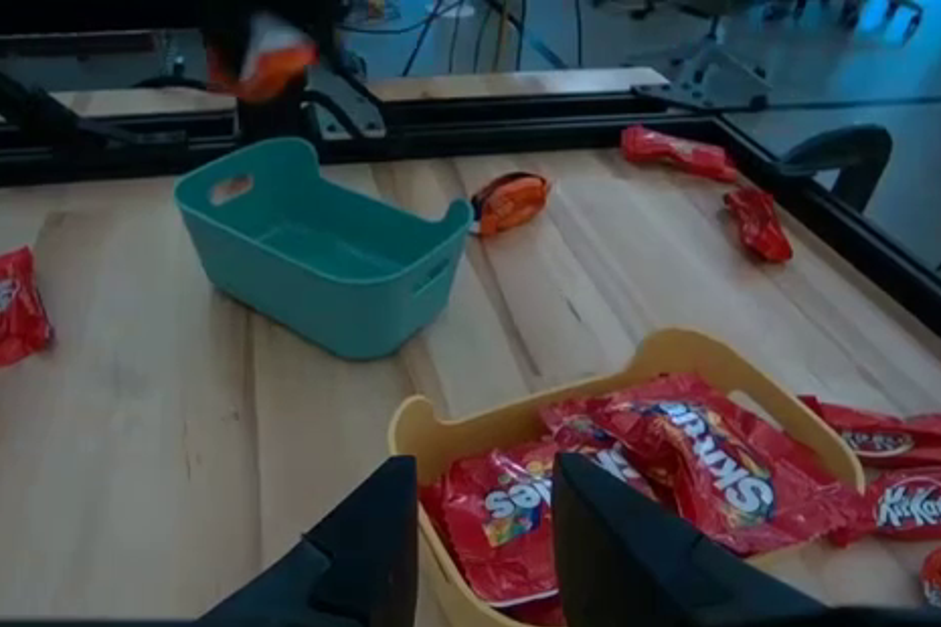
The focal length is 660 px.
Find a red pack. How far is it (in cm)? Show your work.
Location: (699, 158)
Edge pixels: (622, 141), (733, 164)
Apparent size = sqrt((733 - 622)^2 + (164 - 141)^2) = 113 px
True size ≈ 8.9 cm
Distance = focal length * true size / apparent size = 660 * 8.9 / 113 = 52.0 cm
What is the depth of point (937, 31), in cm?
367.6
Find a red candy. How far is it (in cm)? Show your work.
Location: (923, 504)
Edge pixels: (922, 468), (925, 539)
Apparent size = sqrt((925 - 922)^2 + (539 - 468)^2) = 71 px
True size ≈ 3.0 cm
Distance = focal length * true size / apparent size = 660 * 3.0 / 71 = 27.9 cm
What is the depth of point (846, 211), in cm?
44.6
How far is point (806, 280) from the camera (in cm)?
41.7
